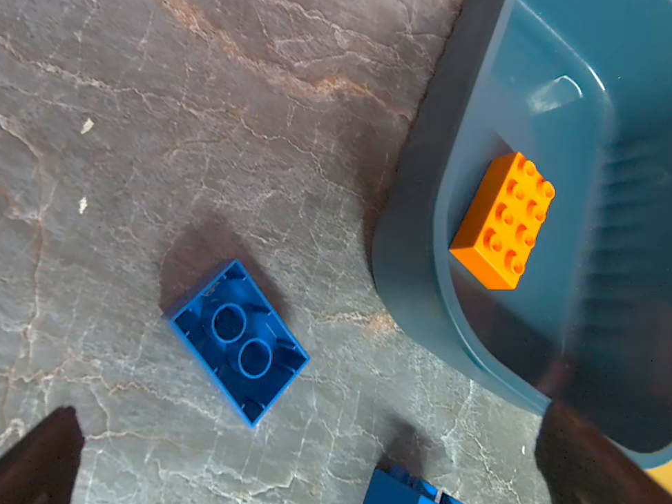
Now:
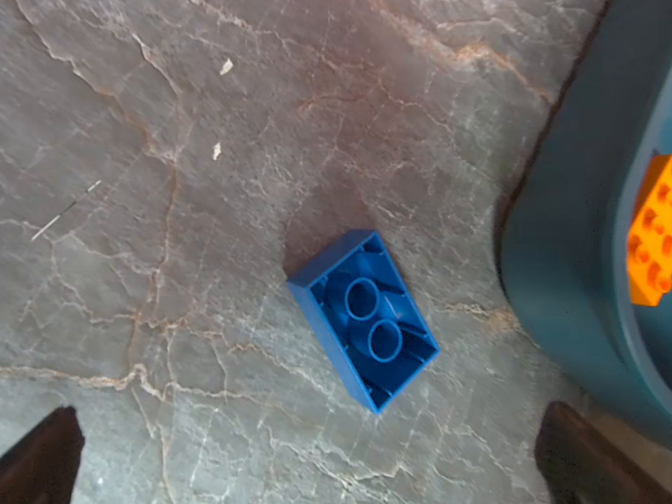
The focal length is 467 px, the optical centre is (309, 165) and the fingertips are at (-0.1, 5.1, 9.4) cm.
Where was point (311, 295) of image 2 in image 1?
[177, 326]
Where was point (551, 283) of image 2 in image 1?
[407, 283]
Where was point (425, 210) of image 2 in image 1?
[297, 232]
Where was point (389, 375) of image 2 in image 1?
[263, 389]
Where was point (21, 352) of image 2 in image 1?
out of view
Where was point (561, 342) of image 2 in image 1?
[424, 336]
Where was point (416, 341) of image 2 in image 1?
[287, 353]
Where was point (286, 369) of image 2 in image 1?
[170, 400]
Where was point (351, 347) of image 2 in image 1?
[226, 369]
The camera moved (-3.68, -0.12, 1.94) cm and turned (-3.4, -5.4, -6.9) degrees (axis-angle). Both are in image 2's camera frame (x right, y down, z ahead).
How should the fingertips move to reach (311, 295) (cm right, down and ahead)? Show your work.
Same point in image 1: (177, 326)
Lens distortion: small
With the camera's turn undone = (177, 326) rotated by (3.4, 5.4, 6.9) degrees = (209, 279)
Parallax in x = 209 - 311 = -102 px
Pixels from centre = 209 - 309 = -100 px
Depth = (focal length · move right - pixels from centre · move ahead) / parallax = (467 · (-3.68) - (-100) · 1.94) / (-102) = (-1718.56 - (-194)) / (-102) = -1524.56 / (-102) = 14.9 cm
Right of the camera ≈ 0.1 cm
Down from the camera ≈ 3.9 cm
From the fingertips = (right, down, depth) - fingertips = (0.1, 3.9, 14.9) - (-0.1, 5.1, 9.4) = (0.2, -1.2, 5.5) cm
Is that point where the fingertips would close? no
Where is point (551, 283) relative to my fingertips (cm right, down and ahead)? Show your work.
Same point in image 1: (407, 283)
Lens distortion: small
With the camera's turn undone = (407, 283) rotated by (3.4, 5.4, 6.9) degrees = (439, 270)
Parallax in x = 439 - 551 = -112 px
Pixels from centre = 439 - 309 = 130 px
Depth = (focal length · move right - pixels from centre · move ahead) / parallax = (467 · (-3.68) - 130 · 1.94) / (-112) = (-1718.56 - 252.2) / (-112) = -1970.76 / (-112) = 17.6 cm
Right of the camera ≈ 9.1 cm
Down from the camera ≈ 4.2 cm
From the fingertips = (right, down, depth) - fingertips = (9.1, 4.2, 17.6) - (-0.1, 5.1, 9.4) = (9.2, -0.9, 8.2) cm
Is that point where the fingertips would close? no
